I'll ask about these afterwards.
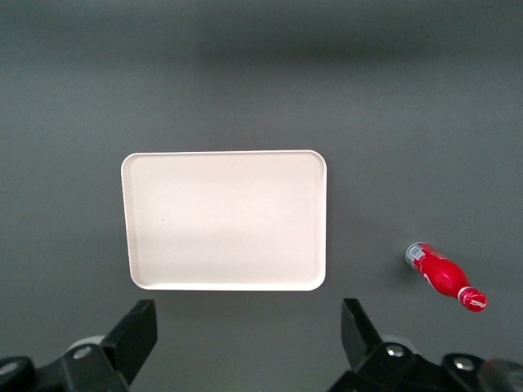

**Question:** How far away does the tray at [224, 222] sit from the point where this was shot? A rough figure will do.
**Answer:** That's 59cm.

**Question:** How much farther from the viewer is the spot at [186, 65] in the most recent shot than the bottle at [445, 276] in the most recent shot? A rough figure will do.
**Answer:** It's 9cm farther away.

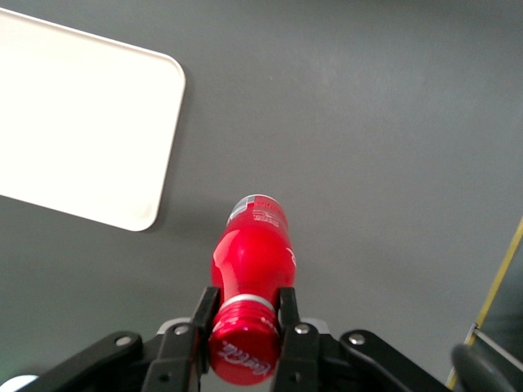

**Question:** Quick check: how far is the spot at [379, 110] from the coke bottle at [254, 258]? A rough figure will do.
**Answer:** Roughly 37cm in a straight line.

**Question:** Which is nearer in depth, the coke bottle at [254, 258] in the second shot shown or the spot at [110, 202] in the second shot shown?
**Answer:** The coke bottle at [254, 258] in the second shot shown, it seems.

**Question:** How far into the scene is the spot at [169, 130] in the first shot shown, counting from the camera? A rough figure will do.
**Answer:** Close to 57cm.

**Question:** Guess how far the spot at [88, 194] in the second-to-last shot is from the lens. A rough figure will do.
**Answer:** The spot at [88, 194] in the second-to-last shot sits about 60cm away.

